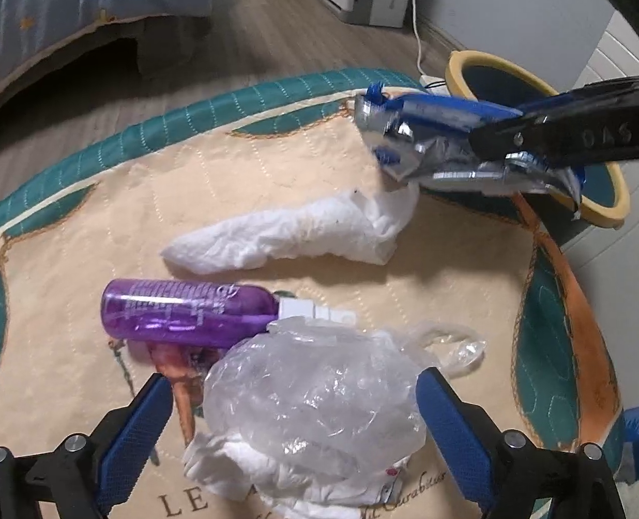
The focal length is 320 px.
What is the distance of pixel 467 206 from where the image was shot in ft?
0.67

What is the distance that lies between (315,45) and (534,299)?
885 mm

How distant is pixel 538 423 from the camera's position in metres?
0.14

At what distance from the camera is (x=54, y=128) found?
1.798ft

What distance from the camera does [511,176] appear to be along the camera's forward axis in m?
0.15

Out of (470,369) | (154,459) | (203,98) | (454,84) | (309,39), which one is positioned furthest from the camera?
(309,39)

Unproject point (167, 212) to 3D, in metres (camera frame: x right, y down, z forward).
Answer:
(-0.096, -0.032, 0.186)

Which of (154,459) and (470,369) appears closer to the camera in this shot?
(154,459)

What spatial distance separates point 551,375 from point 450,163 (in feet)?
0.47

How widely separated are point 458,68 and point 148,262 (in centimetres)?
33.2

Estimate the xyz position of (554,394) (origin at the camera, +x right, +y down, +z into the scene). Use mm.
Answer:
(148, 78, 144)

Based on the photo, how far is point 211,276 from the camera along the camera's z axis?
16.8 cm

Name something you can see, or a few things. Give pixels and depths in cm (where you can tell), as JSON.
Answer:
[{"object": "crumpled clear plastic bag", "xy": [309, 402]}, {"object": "purple spray bottle", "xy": [186, 313], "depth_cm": 13.3}, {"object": "white tissue", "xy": [289, 235], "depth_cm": 16.2}, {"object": "patterned cushion", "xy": [52, 276], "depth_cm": 15.6}]

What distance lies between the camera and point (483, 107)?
140 millimetres

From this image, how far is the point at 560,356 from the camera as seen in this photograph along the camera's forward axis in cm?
15.7

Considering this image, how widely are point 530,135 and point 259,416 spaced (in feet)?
0.54

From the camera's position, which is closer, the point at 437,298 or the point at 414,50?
the point at 437,298

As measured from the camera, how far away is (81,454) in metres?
0.05
